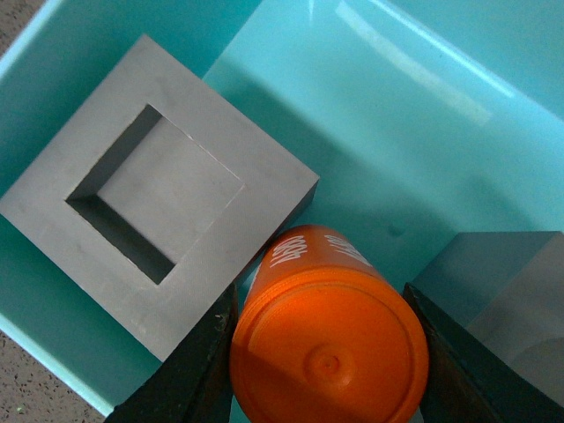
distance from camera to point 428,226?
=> About 7.9 in.
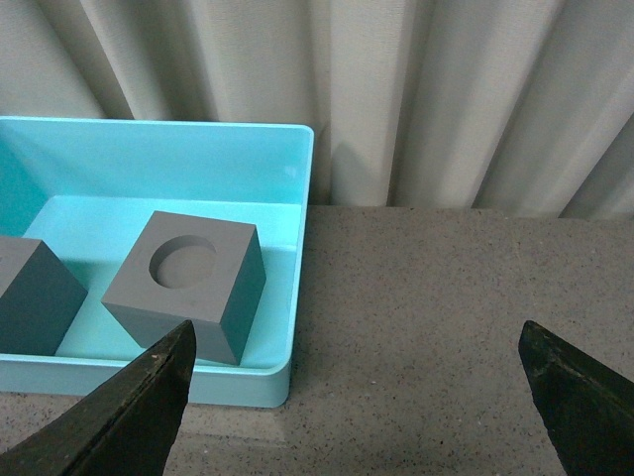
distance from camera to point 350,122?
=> About 14.8 in.
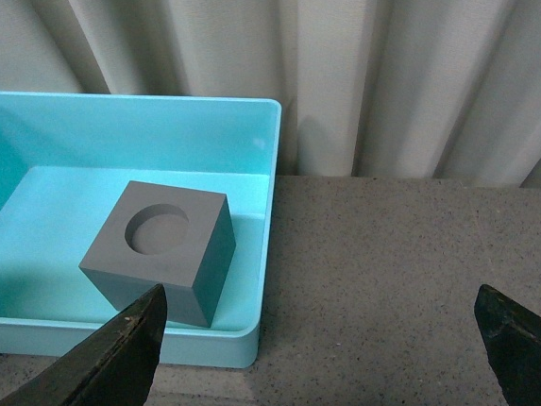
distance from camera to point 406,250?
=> About 14.8 in.
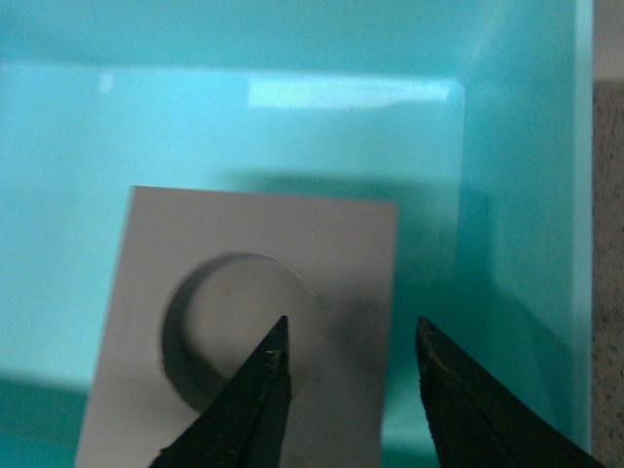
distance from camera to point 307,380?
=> About 4.4 in.
